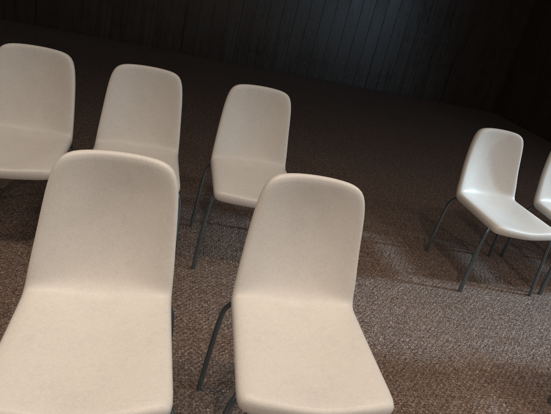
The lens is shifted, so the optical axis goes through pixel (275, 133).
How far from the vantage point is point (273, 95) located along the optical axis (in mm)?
2673

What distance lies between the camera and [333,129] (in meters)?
5.42

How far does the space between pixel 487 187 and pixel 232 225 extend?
1.68 m

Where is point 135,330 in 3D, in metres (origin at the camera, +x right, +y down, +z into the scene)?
(-0.40, 0.57, 1.36)

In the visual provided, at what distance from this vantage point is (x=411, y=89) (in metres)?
8.42

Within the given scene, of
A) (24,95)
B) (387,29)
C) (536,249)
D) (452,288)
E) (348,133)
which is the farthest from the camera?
(387,29)

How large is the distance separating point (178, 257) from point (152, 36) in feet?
18.0

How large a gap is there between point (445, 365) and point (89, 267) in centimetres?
168

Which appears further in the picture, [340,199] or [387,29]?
[387,29]

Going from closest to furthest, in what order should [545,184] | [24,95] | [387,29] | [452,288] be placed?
[24,95], [452,288], [545,184], [387,29]

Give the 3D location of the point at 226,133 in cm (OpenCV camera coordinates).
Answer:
(-27, 0, 265)

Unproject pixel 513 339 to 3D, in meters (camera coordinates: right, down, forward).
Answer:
(1.25, 1.08, 2.48)

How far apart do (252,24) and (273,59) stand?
2.18 ft

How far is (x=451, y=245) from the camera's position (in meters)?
3.35

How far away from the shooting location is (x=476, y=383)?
212 cm

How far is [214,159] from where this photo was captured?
262cm

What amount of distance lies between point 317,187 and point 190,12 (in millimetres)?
6253

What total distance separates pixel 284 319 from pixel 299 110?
4.38m

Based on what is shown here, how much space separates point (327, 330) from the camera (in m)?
1.55

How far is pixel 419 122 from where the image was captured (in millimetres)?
6740

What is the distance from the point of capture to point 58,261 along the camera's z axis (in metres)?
1.44

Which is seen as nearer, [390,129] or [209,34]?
[390,129]

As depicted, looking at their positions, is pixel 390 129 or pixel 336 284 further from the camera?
pixel 390 129
